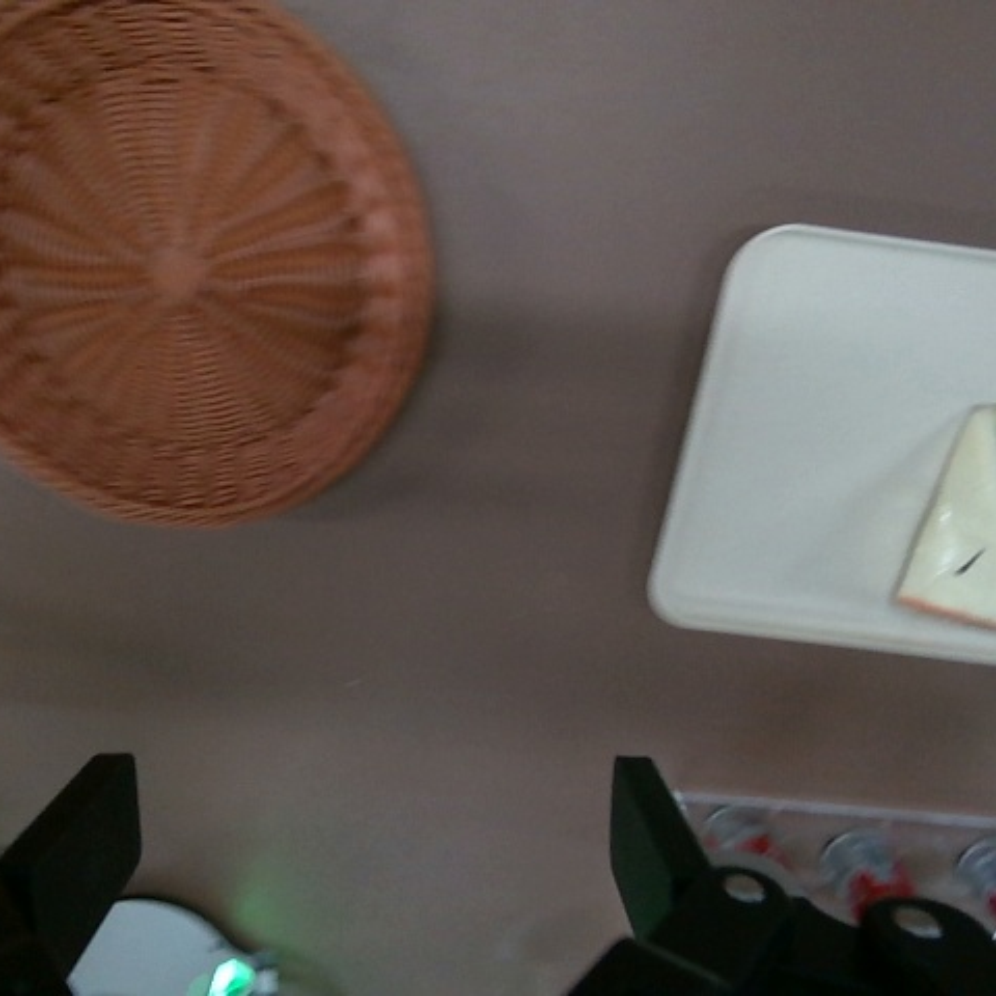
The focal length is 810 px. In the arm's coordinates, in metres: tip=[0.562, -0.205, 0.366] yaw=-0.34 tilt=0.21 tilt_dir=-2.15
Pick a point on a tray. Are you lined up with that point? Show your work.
Tray: at (858, 343)
Where the gripper would land: (447, 382)
Error right in the image ≈ 0.248 m
Error up in the image ≈ 0.025 m
Image right, in the arm's axes = (cos(yaw), sin(yaw)) = (cos(-0.34), sin(-0.34)) = (0.943, -0.333)
Image up, in the arm's axes = (-sin(yaw), cos(yaw)) = (0.333, 0.943)
Move = error right * image right + error up * image up = 0.248 * (0.943, -0.333) + 0.025 * (0.333, 0.943) = (0.242, -0.059) m
Goal = tip + move = (0.562, -0.205) + (0.242, -0.059) = (0.804, -0.264) m
Distance to move = sqrt(0.242^2 + (-0.059)^2) = 0.249 m
Lined up (within 0.02 m)? 0.249 >= 0.02, so no
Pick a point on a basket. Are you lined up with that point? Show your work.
Basket: at (156, 227)
Where the gripper would land: (447, 382)
Error right in the image ≈ -0.167 m
Error up in the image ≈ 0.095 m
Image right, in the arm's axes = (cos(yaw), sin(yaw)) = (cos(-0.34), sin(-0.34)) = (0.943, -0.333)
Image up, in the arm's axes = (-sin(yaw), cos(yaw)) = (0.333, 0.943)
Move = error right * image right + error up * image up = -0.167 * (0.943, -0.333) + 0.095 * (0.333, 0.943) = (-0.126, 0.145) m
Goal = tip + move = (0.562, -0.205) + (-0.126, 0.145) = (0.436, -0.060) m
Distance to move = sqrt((-0.126)^2 + 0.145^2) = 0.192 m
Lined up (within 0.02 m)? 0.192 >= 0.02, so no
